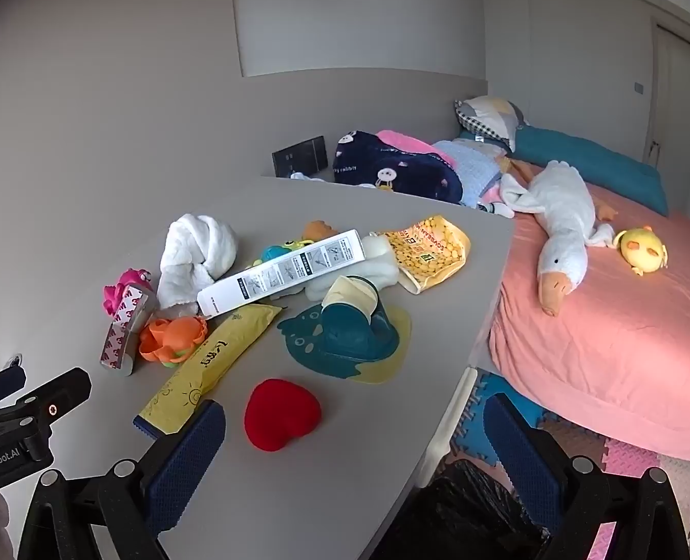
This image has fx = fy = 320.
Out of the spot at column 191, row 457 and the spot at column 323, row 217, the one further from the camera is the spot at column 323, row 217.
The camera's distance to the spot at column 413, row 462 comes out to 16 centimeters.
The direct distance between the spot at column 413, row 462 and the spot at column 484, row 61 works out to 299 centimeters.
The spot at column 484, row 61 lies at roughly 203 centimeters from the camera.
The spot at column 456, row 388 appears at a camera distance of 20 centimeters.
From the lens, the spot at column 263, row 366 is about 23 centimeters away.
